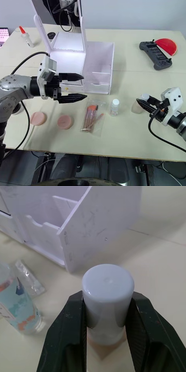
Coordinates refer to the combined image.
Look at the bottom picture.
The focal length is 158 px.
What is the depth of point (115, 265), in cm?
8.3
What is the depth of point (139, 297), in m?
0.079
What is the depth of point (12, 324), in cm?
14.5
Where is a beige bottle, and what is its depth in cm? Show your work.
Pixel: (108, 302)
Endpoints: (85, 304), (129, 304)
Span in the image = 129 - 85 = 44 px
Actual span: about 2.1 cm
Distance = focal length * actual span / span in the image = 158 * 2.1 / 44 = 7.5 cm
